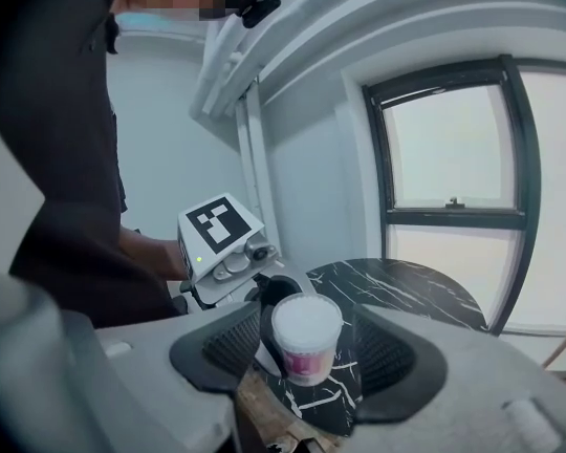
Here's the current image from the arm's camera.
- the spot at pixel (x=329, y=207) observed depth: 93.0 cm
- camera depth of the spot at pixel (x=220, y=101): 105.9 cm
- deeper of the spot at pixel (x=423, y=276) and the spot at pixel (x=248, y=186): The spot at pixel (x=248, y=186)
